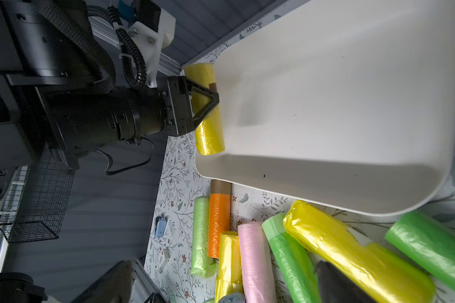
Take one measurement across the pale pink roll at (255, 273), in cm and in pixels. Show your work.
True size ≈ 4.7 cm
Opposite edges: (242, 276), (272, 271)
Size in the image = sqrt((272 - 242)^2 + (276 - 271)^2) = 30 px
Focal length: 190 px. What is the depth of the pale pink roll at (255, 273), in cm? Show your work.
Distance from the camera = focal length * true size / size in the image = 190 * 4.7 / 30 = 29.8 cm
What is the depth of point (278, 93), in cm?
36.4
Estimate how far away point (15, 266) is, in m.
0.52
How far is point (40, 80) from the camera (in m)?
0.15
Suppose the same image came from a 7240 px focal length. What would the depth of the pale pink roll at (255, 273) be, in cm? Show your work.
Distance from the camera = focal length * true size / size in the image = 7240 * 4.7 / 30 = 1134.3 cm
